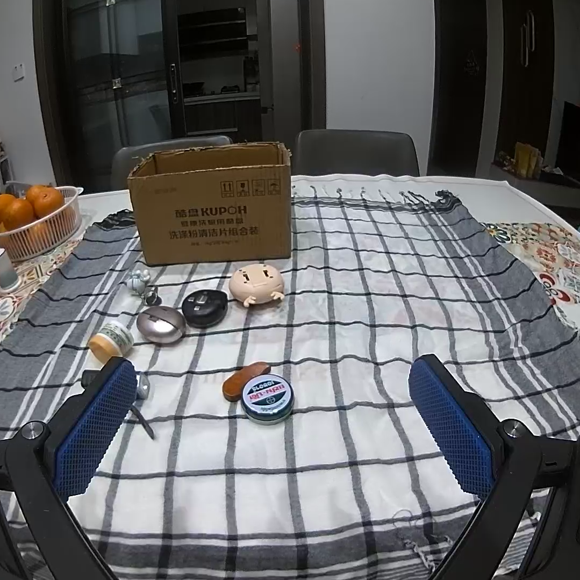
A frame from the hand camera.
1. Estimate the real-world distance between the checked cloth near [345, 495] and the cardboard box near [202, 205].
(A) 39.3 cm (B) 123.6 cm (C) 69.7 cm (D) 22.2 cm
(A) 39.3 cm
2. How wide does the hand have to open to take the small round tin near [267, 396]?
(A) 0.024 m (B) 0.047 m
(B) 0.047 m
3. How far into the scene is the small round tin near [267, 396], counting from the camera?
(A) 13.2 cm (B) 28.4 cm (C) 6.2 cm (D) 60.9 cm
(B) 28.4 cm
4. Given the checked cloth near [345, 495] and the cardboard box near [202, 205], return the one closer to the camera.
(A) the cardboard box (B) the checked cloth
(B) the checked cloth
